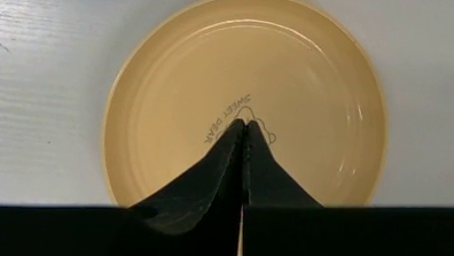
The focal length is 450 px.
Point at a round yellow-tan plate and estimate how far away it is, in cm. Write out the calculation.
Location: (260, 57)
Edges: (109, 99), (382, 98)
Span in pixels = sqrt((382 - 109)^2 + (99 - 98)^2) = 273 px
Physical span ≈ 19.3 cm
Distance = focal length * physical span / span in pixels = 450 * 19.3 / 273 = 31.8 cm
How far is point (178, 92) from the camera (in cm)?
30.9
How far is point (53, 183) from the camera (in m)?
0.297
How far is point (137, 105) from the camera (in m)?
0.301
